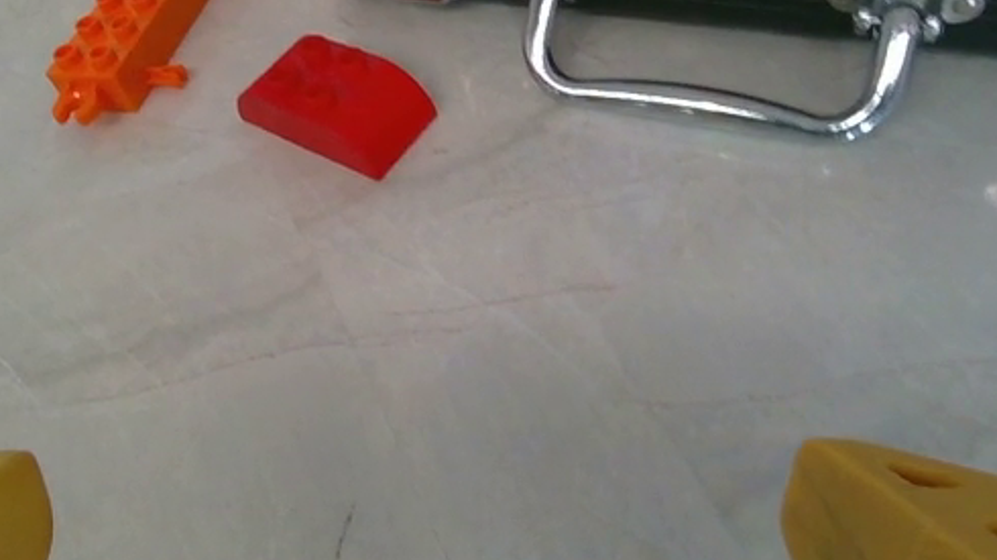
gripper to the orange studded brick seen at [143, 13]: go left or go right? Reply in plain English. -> The side of the gripper that the orange studded brick seen at [143, 13] is on is the left.
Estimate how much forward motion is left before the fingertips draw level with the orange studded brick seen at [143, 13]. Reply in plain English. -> In the pointing direction, the distance still to close between the jaws and the orange studded brick seen at [143, 13] is 23.6 cm.
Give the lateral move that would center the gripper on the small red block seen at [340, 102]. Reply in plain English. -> I need to move sideways to line up with the small red block seen at [340, 102], and the move is 2.1 cm left.
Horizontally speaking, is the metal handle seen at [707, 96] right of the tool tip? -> yes
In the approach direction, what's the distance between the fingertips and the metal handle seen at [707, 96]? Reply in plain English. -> The remaining forward travel before the fingers are even with the metal handle seen at [707, 96] is 14.8 cm.
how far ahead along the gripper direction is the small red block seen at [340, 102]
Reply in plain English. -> Projected onto the approach axis, the distance from the fingertips to the small red block seen at [340, 102] comes to 17.0 cm.
